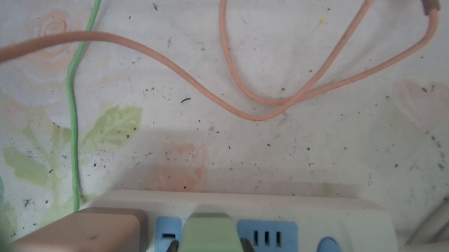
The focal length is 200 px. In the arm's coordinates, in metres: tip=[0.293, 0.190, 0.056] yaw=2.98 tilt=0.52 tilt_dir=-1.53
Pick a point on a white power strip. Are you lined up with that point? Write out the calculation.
White power strip: at (362, 226)
Where the gripper would land: (208, 251)
Gap right in the image ≈ 0.085 m
Gap up in the image ≈ 0.004 m
Image right, in the arm's axes = (cos(yaw), sin(yaw)) = (cos(2.98), sin(2.98)) = (-0.987, 0.161)
Image up, in the arm's axes = (-sin(yaw), cos(yaw)) = (-0.161, -0.987)
Move = gap right · image right + gap up · image up = 0.085 · (-0.987, 0.161) + 0.004 · (-0.161, -0.987) = (-0.085, 0.010) m
Target = tip + move = (0.293, 0.190) + (-0.085, 0.010) = (0.208, 0.200) m
Distance to move = √((-0.085)² + 0.010²) = 0.086 m
Lined up (within 0.02 m)? 0.086 ≥ 0.02, so no
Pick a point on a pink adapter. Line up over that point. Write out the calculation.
Pink adapter: at (92, 242)
Where the gripper would land: (208, 251)
Gap right in the image ≈ -0.044 m
Gap up in the image ≈ 0.012 m
Image right, in the arm's axes = (cos(yaw), sin(yaw)) = (cos(2.98), sin(2.98)) = (-0.987, 0.161)
Image up, in the arm's axes = (-sin(yaw), cos(yaw)) = (-0.161, -0.987)
Move = gap right · image right + gap up · image up = -0.044 · (-0.987, 0.161) + 0.012 · (-0.161, -0.987) = (0.041, -0.019) m
Target = tip + move = (0.293, 0.190) + (0.041, -0.019) = (0.334, 0.171) m
Distance to move = √(0.041² + (-0.019)²) = 0.045 m
Lined up before moving (within 0.02 m)? 0.045 ≥ 0.02, so no
